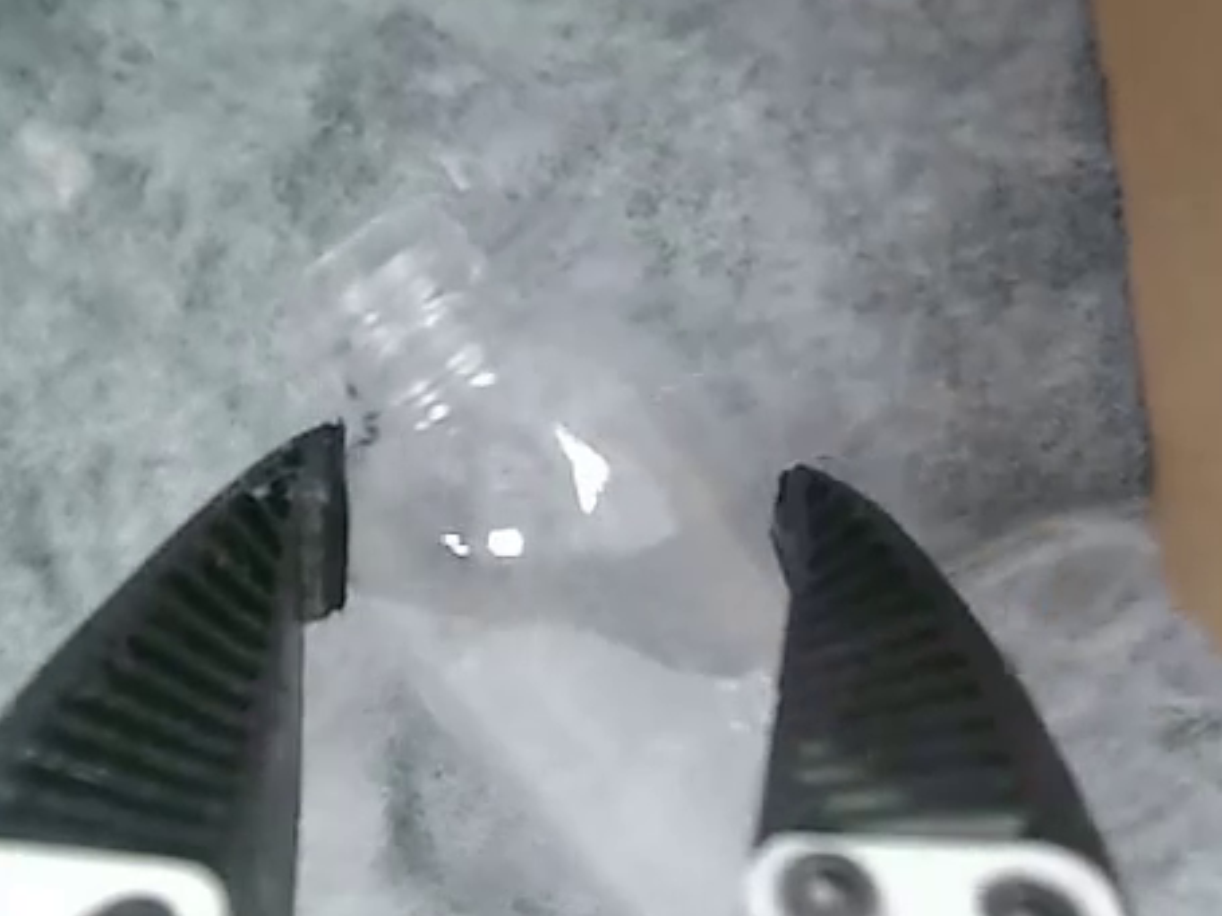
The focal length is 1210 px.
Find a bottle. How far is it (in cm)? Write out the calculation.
Position in the image: (559, 584)
Endpoints: (416, 694), (702, 421)
Apparent span = √((702 − 416)² + (694 − 421)²) = 395 px
Physical span ≈ 5.0 cm
Distance from the camera = focal length × physical span / apparent span = 1210 × 5.0 / 395 = 15.3 cm
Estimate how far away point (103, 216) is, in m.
0.131
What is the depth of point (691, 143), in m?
0.133
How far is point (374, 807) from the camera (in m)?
0.161
